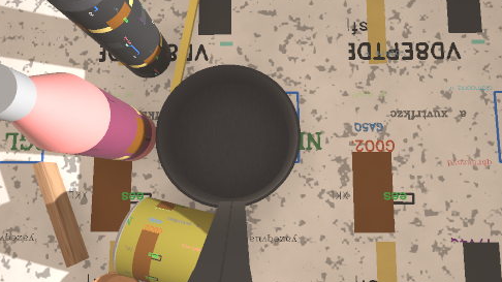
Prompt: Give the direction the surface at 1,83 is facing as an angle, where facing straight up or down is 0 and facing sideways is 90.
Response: 0°

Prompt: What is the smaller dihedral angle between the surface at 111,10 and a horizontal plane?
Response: 90°

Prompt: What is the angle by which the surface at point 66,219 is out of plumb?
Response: 1°

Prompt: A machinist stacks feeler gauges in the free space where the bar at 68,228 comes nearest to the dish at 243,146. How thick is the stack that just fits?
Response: 12.3 cm

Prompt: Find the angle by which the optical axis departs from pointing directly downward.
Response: 8°

